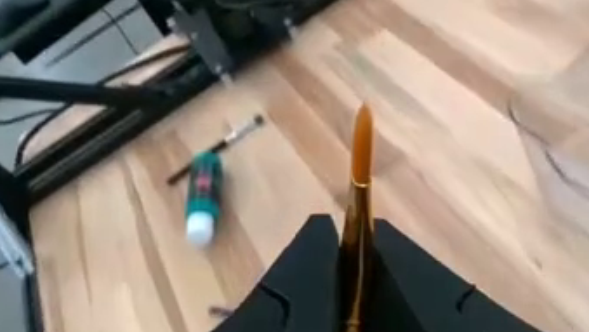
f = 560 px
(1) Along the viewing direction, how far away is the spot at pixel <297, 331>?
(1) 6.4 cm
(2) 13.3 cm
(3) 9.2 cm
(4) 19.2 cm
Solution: 1
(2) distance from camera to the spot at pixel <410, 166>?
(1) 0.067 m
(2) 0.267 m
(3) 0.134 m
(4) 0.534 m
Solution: 4
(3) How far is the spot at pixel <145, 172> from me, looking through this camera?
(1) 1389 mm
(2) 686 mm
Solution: 2
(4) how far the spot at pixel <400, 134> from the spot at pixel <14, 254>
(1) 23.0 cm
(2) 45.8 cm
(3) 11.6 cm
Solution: 2
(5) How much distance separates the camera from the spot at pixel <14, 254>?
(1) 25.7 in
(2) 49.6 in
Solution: 1
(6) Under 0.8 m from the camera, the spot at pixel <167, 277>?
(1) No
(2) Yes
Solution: 2
